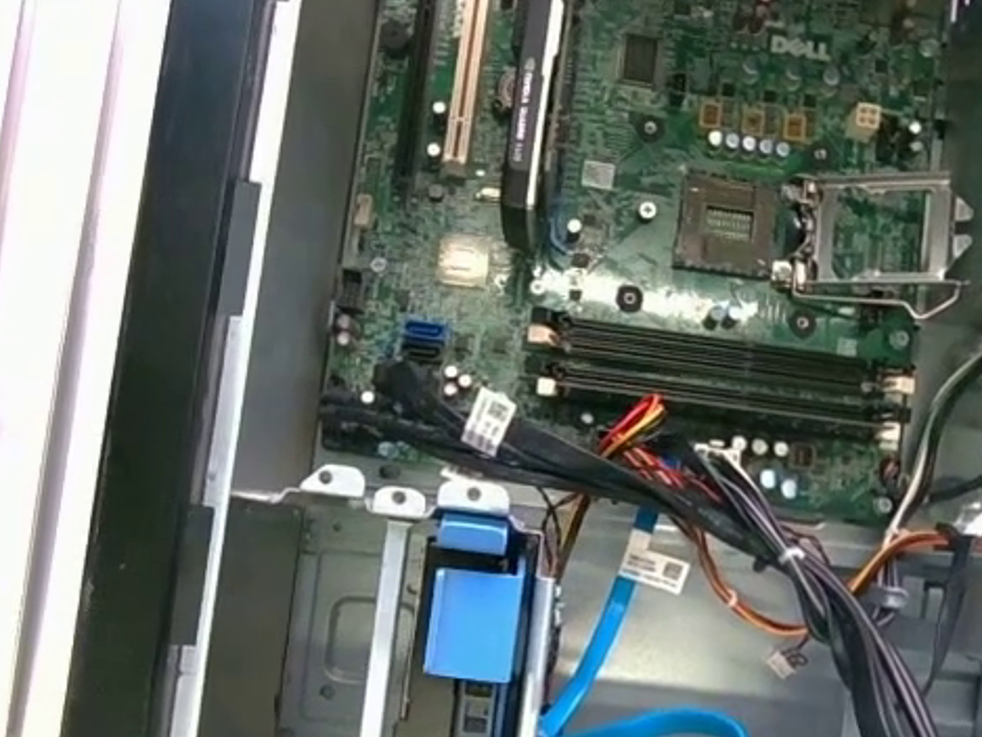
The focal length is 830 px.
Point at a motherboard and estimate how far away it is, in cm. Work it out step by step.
Location: (637, 185)
Edge pixels: (358, 167), (949, 259)
Size in pixels = sqrt((949 - 358)**2 + (259 - 167)**2) = 598 px
Real size ~ 24.6 cm
Distance = focal length * real size / size in pixels = 830 * 24.6 / 598 = 34.1 cm
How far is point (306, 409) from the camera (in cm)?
31.9
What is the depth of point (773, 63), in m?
0.36
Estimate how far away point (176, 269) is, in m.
0.18
